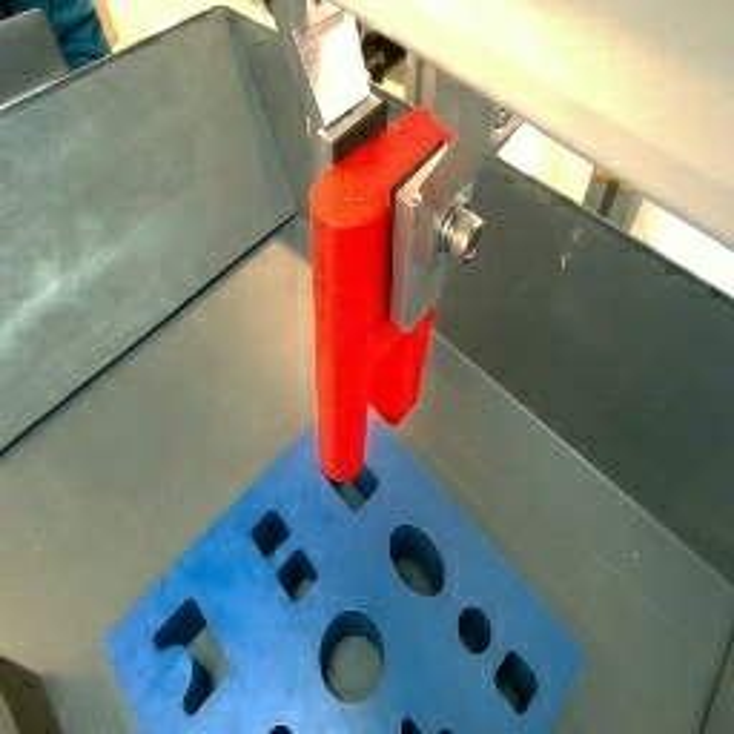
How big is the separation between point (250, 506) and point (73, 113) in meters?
0.365

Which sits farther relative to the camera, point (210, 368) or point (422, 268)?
point (210, 368)

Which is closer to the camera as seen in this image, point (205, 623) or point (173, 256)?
point (205, 623)

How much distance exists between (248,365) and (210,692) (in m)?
0.233

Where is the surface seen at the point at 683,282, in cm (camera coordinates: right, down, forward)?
(23.2, -4.5, 31.6)

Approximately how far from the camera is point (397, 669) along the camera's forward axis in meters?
0.287

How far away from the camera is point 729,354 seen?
30.8 centimetres

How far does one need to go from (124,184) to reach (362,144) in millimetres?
444

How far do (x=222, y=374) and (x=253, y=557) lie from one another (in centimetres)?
18.3

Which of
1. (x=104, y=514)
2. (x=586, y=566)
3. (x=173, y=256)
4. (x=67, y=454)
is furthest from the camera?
(x=173, y=256)

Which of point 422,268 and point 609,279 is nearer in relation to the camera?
point 422,268

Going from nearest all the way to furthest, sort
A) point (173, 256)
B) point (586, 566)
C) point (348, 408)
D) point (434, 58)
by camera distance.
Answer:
point (434, 58) < point (348, 408) < point (586, 566) < point (173, 256)

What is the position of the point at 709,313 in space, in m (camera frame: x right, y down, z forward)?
(0.245, -0.028, 0.310)

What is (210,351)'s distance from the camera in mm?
478

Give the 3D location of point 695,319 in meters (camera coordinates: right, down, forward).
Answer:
(0.240, -0.025, 0.316)

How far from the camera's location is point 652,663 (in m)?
0.331

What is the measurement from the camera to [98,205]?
1.537ft

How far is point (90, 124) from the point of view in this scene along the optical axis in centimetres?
46.3

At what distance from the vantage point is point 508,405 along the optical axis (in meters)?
0.442

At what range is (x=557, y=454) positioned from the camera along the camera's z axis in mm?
414

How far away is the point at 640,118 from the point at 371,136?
0.270 feet

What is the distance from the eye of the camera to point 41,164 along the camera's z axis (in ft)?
1.453

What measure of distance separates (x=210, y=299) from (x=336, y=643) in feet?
1.046
